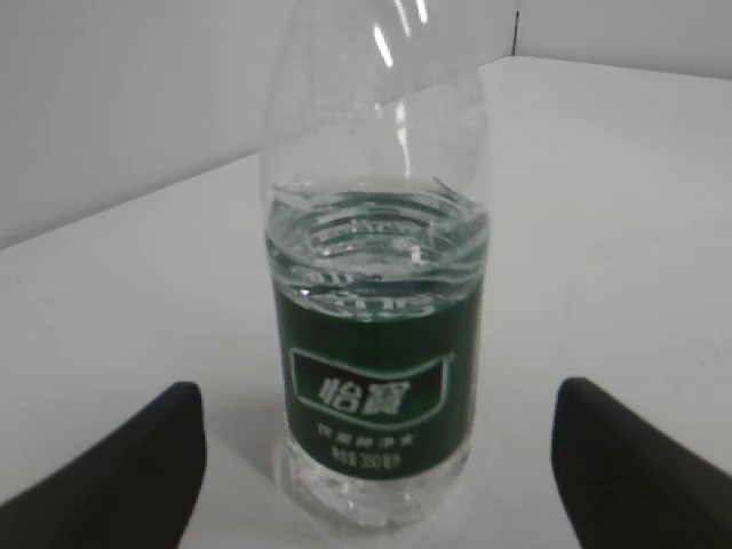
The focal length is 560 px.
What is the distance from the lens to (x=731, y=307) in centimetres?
26.0

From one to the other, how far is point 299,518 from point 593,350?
0.139 m

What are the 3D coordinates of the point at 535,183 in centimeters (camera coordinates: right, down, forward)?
(11.9, -5.1, 39.6)

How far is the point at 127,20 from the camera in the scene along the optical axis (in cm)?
35.2

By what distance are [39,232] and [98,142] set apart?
66 millimetres

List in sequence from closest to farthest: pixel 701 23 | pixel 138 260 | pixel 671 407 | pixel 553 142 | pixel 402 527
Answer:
pixel 402 527
pixel 671 407
pixel 138 260
pixel 553 142
pixel 701 23

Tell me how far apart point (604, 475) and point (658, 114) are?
1.709ft

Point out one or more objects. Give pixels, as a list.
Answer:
- cestbon bottle [376,344]

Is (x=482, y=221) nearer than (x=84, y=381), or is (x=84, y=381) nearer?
(x=84, y=381)

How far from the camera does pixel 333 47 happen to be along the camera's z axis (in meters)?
0.496

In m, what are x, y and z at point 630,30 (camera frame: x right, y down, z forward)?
(0.314, -0.268, 0.675)

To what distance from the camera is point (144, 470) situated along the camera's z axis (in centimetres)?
9.2

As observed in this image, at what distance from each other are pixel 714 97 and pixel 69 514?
66.9cm

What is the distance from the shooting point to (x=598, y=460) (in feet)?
0.324

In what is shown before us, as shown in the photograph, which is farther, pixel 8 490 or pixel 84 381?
pixel 84 381

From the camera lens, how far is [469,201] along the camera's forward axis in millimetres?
369

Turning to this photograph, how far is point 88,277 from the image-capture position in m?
0.277

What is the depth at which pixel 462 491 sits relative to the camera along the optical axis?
16.6 centimetres
